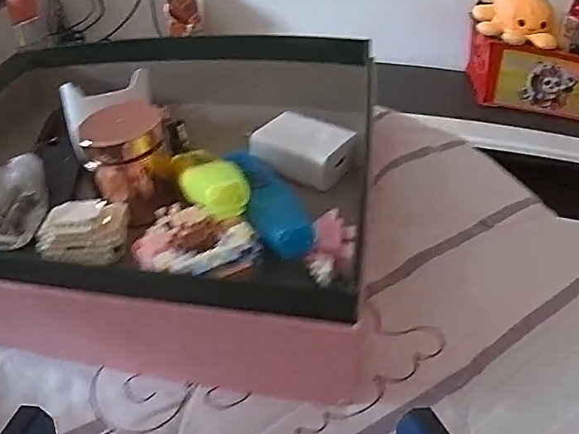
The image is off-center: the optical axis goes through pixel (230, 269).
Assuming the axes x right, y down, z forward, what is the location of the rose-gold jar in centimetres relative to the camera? -4.7, -6.7, 23.7
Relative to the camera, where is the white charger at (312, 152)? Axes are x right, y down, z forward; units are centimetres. 4.8, -6.9, 26.5
